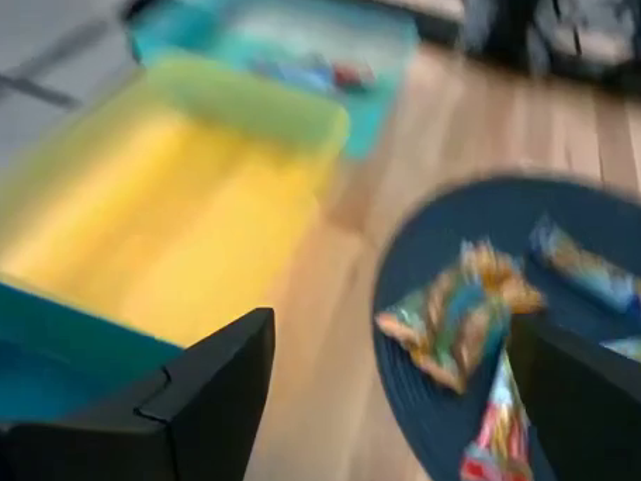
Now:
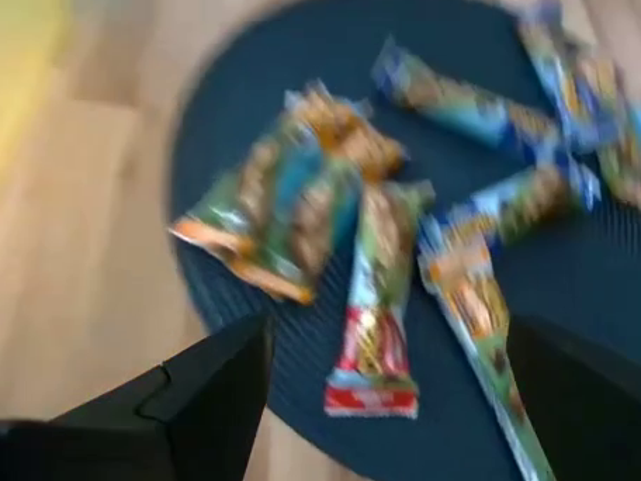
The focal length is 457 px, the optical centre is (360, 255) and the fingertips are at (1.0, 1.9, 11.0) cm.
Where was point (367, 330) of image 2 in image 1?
[501, 420]
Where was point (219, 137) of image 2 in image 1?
[414, 264]
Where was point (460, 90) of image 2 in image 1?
[595, 263]
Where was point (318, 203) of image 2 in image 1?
[477, 324]
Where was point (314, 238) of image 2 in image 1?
[471, 348]
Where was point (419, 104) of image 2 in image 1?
[561, 268]
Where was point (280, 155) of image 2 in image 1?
[454, 285]
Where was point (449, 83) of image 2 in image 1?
[587, 256]
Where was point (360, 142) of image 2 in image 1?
[512, 287]
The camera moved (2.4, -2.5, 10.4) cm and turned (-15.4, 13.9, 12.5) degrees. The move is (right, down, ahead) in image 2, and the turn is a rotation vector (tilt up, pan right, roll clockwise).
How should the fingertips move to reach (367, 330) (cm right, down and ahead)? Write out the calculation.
Same point in image 1: (501, 420)
Lens distortion: small
With the camera's turn undone = (501, 420) rotated by (15.4, -13.9, -12.5) degrees = (398, 267)
Parallax in y = 267 − 330 = -63 px
Pixels from centre = 267 − 255 = 12 px
Depth = (focal length × move down − pixels from centre × move ahead) / parallax = (457 × (-2.5) − 12 × 10.4) / (-63) = (-1142.5 − 124.8) / (-63) = -1267.3 / (-63) = 20.1 cm
Right of the camera = (x − centre x) × depth / focal length = (367 − 360) × 20.1 / 457 = 0.3 cm
Down from the camera = (y − centre y) × depth / focal length = (330 − 255) × 20.1 / 457 = 3.3 cm
Offset = (right, down, depth) − fingertips = (0.3, 3.3, 20.1) − (1.0, 1.9, 11.0) = (-0.7, 1.4, 9.1) cm
Between the fingers? no
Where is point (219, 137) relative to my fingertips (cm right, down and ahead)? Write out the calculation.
Same point in image 1: (414, 264)
Lens distortion: small
With the camera's turn undone = (414, 264) rotated by (15.4, -13.9, -12.5) degrees = (290, 139)
Parallax in x = 290 − 219 = 71 px
Pixels from centre = 290 − 360 = -70 px
Depth = (focal length × move right − pixels from centre × move ahead) / parallax = (457 × 2.4 − (-70) × 10.4) / 71 = (1096.8 − (-728)) / 71 = 1824.8 / 71 = 25.7 cm
Right of the camera = (x − centre x) × depth / focal length = (219 − 360) × 25.7 / 457 = -7.9 cm
Down from the camera = (y − centre y) × depth / focal length = (137 − 255) × 25.7 / 457 = -6.6 cm
Offset = (right, down, depth) − fingertips = (-7.9, -6.6, 25.7) − (1.0, 1.9, 11.0) = (-8.9, -8.5, 14.7) cm
Between the fingers? no
